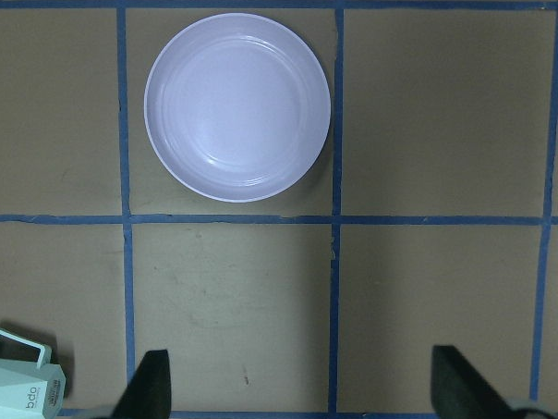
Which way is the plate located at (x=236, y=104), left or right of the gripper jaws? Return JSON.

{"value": "left"}

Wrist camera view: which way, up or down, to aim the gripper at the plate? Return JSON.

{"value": "up"}

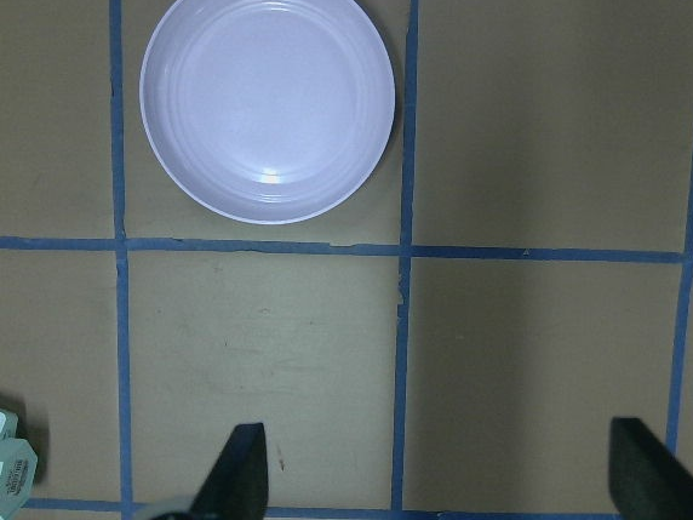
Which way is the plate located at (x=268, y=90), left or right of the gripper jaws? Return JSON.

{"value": "left"}

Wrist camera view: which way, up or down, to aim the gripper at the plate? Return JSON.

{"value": "up"}

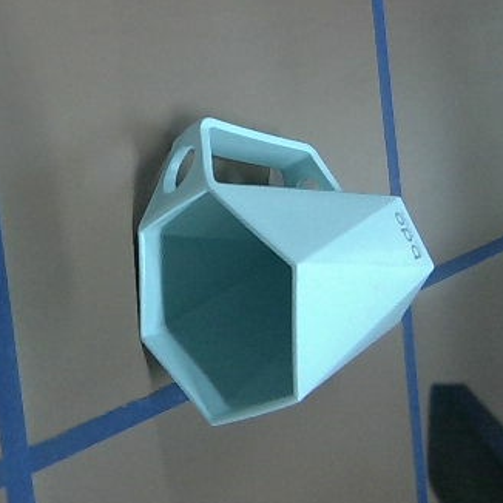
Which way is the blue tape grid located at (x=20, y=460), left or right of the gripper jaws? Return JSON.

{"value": "left"}

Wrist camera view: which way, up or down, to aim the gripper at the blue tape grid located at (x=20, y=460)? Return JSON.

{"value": "down"}

